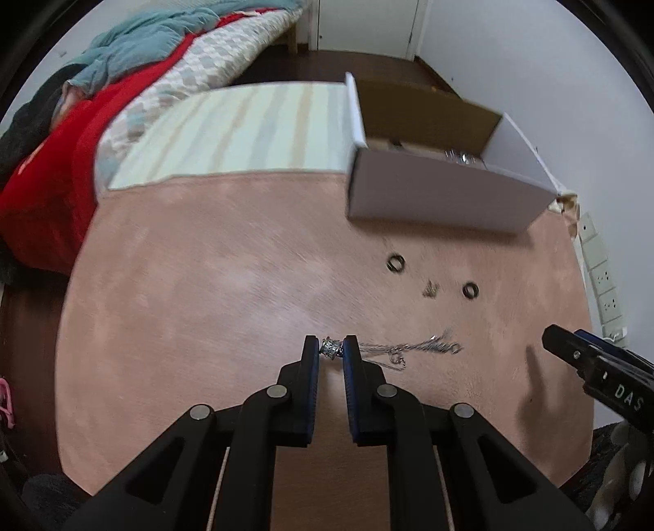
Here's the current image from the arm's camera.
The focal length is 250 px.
Operator: Compute the depth of the spot at pixel (448, 161) in camera coordinates. Use a full sentence.
Robot: In camera coordinates, the spot at pixel (448, 161) has a depth of 0.128 meters.
Operator: whether the spot at pixel (130, 200) is farther from the viewer than the spot at pixel (297, 340)
Answer yes or no.
Robot: yes
Operator: How do the spot at pixel (435, 164) and the spot at pixel (170, 192) compare, which is closer to the camera? Use a full sentence.
Robot: Of the spot at pixel (435, 164) and the spot at pixel (170, 192), the shallower in depth is the spot at pixel (435, 164).
Operator: The spot at pixel (412, 246) and the spot at pixel (318, 413): which of them is farther from the lens? Use a full sentence.
Robot: Of the spot at pixel (412, 246) and the spot at pixel (318, 413), the one with the larger depth is the spot at pixel (412, 246).
Operator: Can you estimate how far the spot at pixel (130, 200) is from the spot at pixel (297, 340)? Use a full sentence.
Robot: The distance separating the spot at pixel (297, 340) and the spot at pixel (130, 200) is roughly 0.223 meters.
